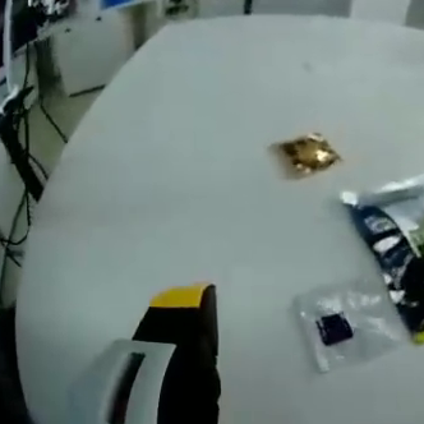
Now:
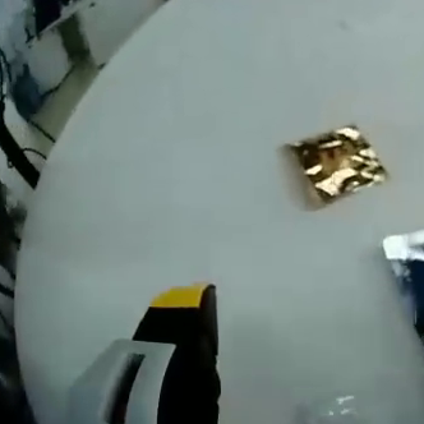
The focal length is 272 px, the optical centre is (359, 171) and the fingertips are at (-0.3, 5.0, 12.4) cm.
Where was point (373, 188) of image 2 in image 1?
[333, 167]
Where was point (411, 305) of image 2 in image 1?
[365, 233]
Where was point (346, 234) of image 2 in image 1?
[318, 193]
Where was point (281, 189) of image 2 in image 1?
[272, 169]
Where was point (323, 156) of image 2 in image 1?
[298, 150]
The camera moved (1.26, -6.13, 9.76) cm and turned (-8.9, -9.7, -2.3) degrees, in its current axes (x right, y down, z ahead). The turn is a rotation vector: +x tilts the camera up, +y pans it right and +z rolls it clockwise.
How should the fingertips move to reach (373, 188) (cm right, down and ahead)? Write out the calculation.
In image 1: (333, 167)
Lens distortion: small
With the camera's turn undone = (333, 167) rotated by (8.9, 9.7, 2.3) degrees = (380, 124)
Parallax in y = 124 - 188 = -64 px
Pixels from centre = 124 - 171 = -47 px
Depth = (focal length * move down - pixels from centre * move ahead) / parallax = (272 * (-6.13) - (-47) * 9.76) / (-64) = (-1667.36 - (-458.72)) / (-64) = -1208.64 / (-64) = 18.9 cm
Right of the camera = (x - centre x) * depth / focal length = (373 - 359) * 18.9 / 272 = 1.0 cm
Down from the camera = (y - centre y) * depth / focal length = (188 - 171) * 18.9 / 272 = 1.2 cm
Offset = (right, down, depth) - fingertips = (1.0, 1.2, 18.9) - (-0.3, 5.0, 12.4) = (1.3, -3.8, 6.5) cm
Between the fingers? no
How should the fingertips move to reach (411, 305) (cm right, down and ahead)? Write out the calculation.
In image 1: (365, 233)
Lens distortion: too large to triangulate
Depth ~ 14.2 cm
Right of the camera ~ 3.0 cm
Down from the camera ~ 7.8 cm
Offset = (right, down, depth) - fingertips = (3.0, 7.8, 14.2) - (-0.3, 5.0, 12.4) = (3.3, 2.8, 1.8) cm
Between the fingers? no
